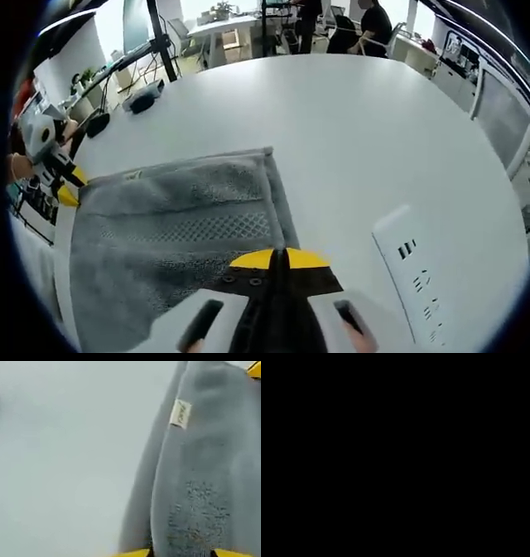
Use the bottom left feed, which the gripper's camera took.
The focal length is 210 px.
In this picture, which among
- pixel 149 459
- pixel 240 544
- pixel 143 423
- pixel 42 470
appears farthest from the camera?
pixel 143 423

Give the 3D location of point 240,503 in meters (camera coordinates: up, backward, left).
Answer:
(-0.037, -0.149, -0.086)

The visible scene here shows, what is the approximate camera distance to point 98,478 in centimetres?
15.8

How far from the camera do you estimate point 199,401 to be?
0.23 meters

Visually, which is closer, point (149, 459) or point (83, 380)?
point (149, 459)

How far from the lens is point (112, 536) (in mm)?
131

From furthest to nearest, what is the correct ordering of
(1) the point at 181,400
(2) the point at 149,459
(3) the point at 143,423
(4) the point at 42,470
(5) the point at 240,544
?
1. (1) the point at 181,400
2. (3) the point at 143,423
3. (2) the point at 149,459
4. (4) the point at 42,470
5. (5) the point at 240,544

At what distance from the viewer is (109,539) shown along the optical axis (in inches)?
5.12

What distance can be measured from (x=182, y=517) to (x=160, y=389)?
16.2cm

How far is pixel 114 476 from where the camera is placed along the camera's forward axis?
161mm

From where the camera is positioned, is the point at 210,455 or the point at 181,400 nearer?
the point at 210,455

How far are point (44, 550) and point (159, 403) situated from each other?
0.18 m

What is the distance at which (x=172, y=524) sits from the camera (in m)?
0.13

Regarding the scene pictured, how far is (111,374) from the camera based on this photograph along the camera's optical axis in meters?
0.25

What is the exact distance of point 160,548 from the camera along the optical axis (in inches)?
4.81

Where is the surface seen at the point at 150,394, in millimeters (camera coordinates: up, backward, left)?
(73, -234, -21)

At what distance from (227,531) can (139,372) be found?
0.714ft

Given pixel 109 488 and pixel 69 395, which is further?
pixel 69 395

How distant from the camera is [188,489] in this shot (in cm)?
15.3

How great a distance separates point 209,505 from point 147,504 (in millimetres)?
46

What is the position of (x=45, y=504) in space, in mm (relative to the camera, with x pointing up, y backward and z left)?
(-31, -138, 61)

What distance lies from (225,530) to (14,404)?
0.23 metres

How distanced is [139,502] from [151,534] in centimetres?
2.6
